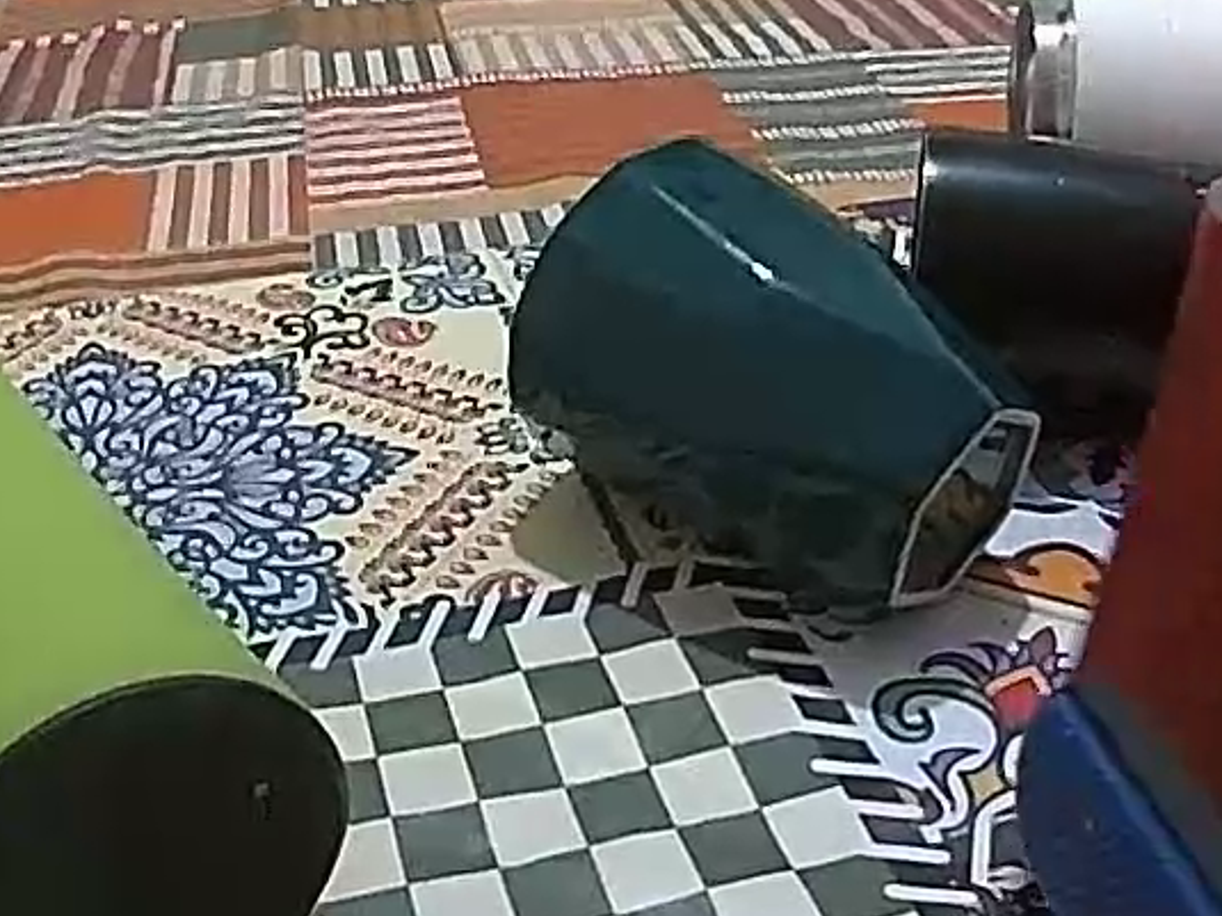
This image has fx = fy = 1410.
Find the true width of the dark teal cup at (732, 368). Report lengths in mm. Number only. 66
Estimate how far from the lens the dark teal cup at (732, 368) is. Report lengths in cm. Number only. 24.7
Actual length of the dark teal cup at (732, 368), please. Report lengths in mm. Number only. 101
